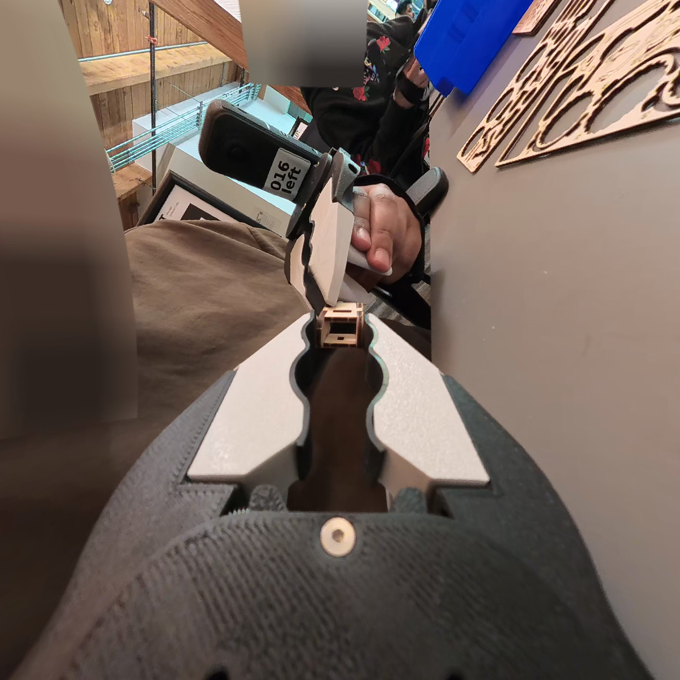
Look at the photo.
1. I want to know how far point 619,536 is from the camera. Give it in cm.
around 8.1 cm
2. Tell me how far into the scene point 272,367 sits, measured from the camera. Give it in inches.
around 3.7 in
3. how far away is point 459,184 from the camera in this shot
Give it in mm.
around 309 mm
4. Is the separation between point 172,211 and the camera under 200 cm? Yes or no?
yes
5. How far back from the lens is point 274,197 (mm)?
around 3588 mm
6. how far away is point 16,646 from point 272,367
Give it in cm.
around 17.8 cm
